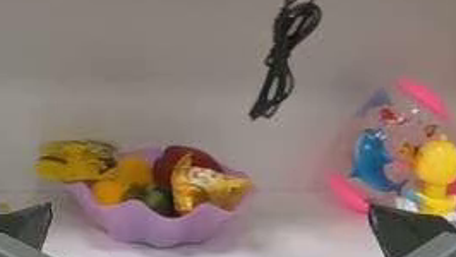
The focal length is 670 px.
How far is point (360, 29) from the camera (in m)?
0.920
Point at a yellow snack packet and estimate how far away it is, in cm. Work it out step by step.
Position in the image: (76, 158)
Edge pixels: (36, 161), (117, 161)
Apparent size = 117 - 36 = 81 px
Physical size ≈ 8.8 cm
Depth = focal length × physical size / apparent size = 670 × 8.8 / 81 = 72.8 cm
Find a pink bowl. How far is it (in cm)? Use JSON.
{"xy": [155, 215], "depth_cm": 66.1}
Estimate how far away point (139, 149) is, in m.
0.867
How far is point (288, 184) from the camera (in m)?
0.931
